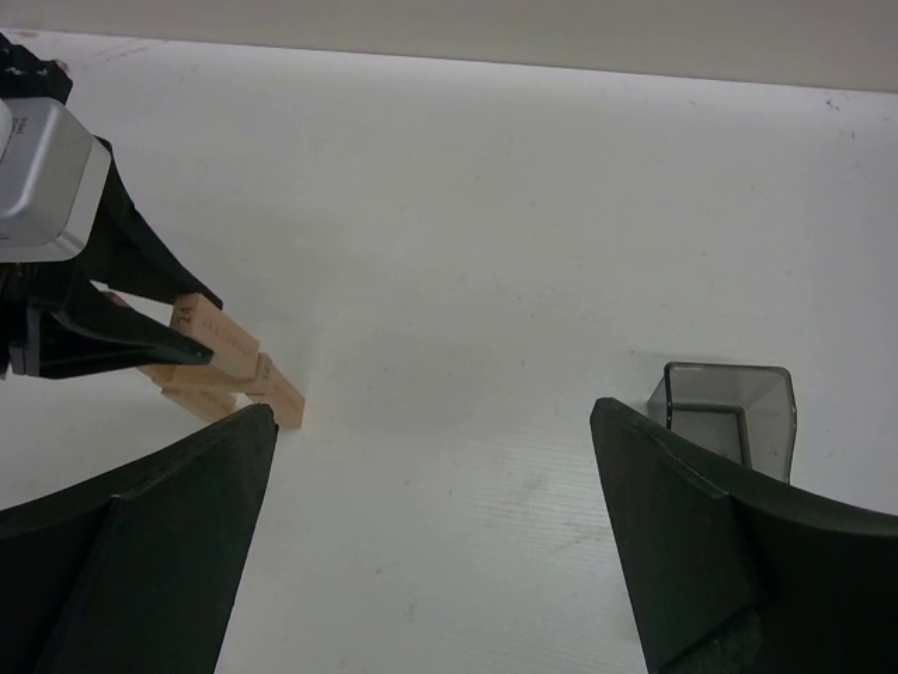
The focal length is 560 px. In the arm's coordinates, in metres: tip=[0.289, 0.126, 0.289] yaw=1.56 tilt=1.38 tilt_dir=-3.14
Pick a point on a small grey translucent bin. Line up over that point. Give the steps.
Small grey translucent bin: pixel (734, 410)
Going straight down, the gripper lands at: (477, 555)
Gap right in the image ≈ 0.195 m
Gap up in the image ≈ 0.096 m
Image right, in the arm's axes = (cos(yaw), sin(yaw)) = (cos(1.56), sin(1.56)) = (0.011, 1.000)
Image up, in the arm's axes = (-sin(yaw), cos(yaw)) = (-1.000, 0.011)
Move = gap right × image right + gap up × image up = 0.195 × (0.011, 1.000) + 0.096 × (-1.000, 0.011) = (-0.094, 0.196) m
Target = tip + move = (0.289, 0.126) + (-0.094, 0.196) = (0.195, 0.322) m
Distance to move = √((-0.094)² + 0.196²) = 0.217 m
Lined up before the move (within 0.02 m)? 0.217 ≥ 0.02, so no
